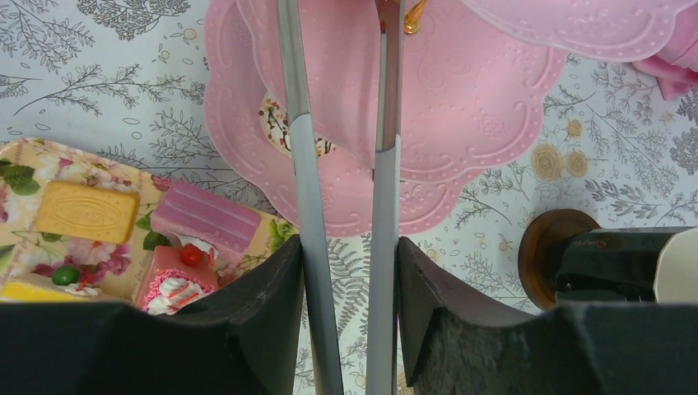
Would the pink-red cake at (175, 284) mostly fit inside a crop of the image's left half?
yes
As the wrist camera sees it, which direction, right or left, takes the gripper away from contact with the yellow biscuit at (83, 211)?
right
